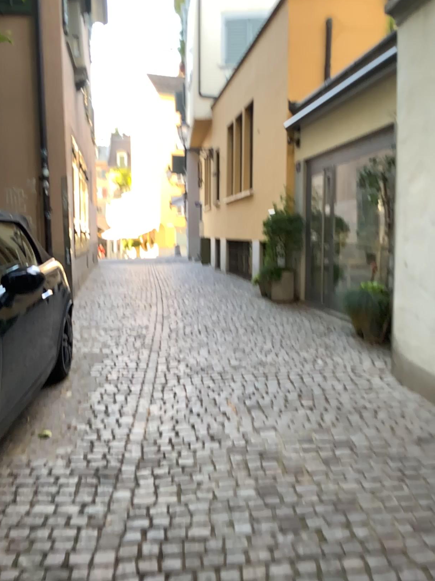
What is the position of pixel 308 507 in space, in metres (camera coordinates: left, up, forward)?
(-0.41, -0.99, 2.59)

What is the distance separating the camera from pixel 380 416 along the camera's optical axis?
375cm

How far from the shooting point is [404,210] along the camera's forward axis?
4.35 metres

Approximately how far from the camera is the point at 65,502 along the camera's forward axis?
2699 mm

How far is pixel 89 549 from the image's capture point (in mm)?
2313

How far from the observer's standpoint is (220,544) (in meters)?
2.32

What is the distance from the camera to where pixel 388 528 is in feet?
7.82

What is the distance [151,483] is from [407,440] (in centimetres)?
152

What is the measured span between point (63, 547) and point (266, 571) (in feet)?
2.71

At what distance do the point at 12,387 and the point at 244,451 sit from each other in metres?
1.37

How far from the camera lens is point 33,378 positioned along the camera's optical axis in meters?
3.83

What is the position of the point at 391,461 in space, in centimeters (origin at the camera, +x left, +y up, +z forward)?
(-94, -92, 304)

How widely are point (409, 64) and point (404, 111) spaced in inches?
13.6

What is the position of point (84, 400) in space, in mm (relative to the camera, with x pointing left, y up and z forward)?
(985, -814, 4233)

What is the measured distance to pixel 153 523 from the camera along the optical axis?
8.25ft

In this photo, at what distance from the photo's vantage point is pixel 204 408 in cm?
404
